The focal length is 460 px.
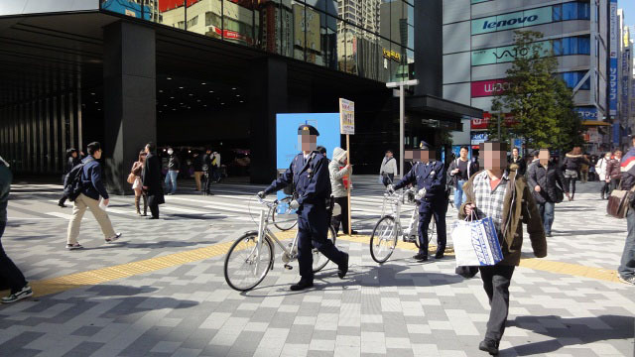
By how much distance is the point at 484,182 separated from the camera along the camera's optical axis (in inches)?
145

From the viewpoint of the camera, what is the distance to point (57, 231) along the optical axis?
30.0ft

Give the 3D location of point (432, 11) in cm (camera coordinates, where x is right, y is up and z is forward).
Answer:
(833, 1215, 3372)

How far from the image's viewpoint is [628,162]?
18.1 feet

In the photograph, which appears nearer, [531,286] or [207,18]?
[531,286]

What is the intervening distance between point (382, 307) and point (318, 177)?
4.93ft

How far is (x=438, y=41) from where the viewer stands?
34656 millimetres

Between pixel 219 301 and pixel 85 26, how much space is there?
50.6ft

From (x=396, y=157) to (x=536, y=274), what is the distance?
2713 cm

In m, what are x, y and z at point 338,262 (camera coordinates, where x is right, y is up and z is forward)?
(0.25, -0.98, 5.43)

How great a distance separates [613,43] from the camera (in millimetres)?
76688

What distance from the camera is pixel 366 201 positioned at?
50.9 feet

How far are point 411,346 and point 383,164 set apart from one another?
33.5 feet

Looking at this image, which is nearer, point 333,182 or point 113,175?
point 333,182

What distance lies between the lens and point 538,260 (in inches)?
266

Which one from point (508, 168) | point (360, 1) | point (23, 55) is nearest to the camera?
point (508, 168)

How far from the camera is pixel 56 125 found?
37969mm

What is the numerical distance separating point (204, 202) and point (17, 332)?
10.8 meters

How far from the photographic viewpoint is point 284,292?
5.16 meters

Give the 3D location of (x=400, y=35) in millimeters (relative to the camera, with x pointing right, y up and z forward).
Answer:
(5390, 9327, 30172)

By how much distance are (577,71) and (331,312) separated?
5378 cm

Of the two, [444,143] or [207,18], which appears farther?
[444,143]

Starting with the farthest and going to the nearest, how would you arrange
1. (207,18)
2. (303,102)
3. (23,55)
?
1. (303,102)
2. (23,55)
3. (207,18)
